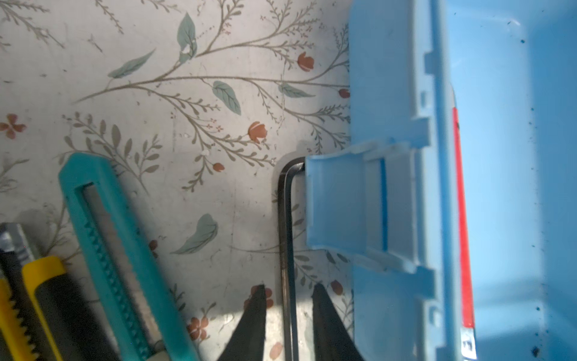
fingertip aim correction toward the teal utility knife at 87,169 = Left: 4 in and up: 2 in
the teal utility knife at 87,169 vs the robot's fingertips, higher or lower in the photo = Higher
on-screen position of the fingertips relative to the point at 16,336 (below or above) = Above
